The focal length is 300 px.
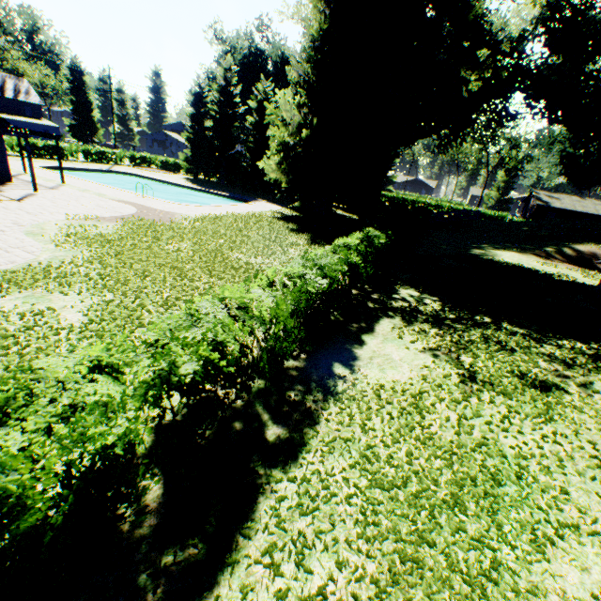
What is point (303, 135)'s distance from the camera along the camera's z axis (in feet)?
65.4

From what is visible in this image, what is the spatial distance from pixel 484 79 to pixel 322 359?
4471 centimetres

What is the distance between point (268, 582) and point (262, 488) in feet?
2.96

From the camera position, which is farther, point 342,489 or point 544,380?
point 544,380

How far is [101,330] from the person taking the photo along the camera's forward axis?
653 cm

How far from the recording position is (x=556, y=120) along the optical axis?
99.0ft

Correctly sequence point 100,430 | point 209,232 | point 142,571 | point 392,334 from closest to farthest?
1. point 100,430
2. point 142,571
3. point 392,334
4. point 209,232

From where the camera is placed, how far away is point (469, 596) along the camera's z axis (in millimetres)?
2838

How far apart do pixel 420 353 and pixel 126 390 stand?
641 cm

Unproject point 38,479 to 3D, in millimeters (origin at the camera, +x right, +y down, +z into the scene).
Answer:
(-2730, 1867, 3137)

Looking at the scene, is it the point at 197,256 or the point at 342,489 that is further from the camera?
the point at 197,256

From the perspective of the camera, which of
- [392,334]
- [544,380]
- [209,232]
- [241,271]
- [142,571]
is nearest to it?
[142,571]

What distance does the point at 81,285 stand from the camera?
8.26 metres

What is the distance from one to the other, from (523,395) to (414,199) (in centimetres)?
6050

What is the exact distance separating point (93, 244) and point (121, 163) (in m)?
41.9

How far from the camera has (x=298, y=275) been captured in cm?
687

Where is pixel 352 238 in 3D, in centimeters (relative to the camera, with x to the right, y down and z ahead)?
(183, -216, 1055)

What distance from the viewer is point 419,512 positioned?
3.56 m

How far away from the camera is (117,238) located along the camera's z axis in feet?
40.5

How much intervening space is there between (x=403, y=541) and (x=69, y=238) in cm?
1385

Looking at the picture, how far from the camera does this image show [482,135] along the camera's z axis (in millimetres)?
64125

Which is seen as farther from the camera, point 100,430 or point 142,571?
point 142,571

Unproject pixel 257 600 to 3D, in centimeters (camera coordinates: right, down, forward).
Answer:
(-39, 272, 273)
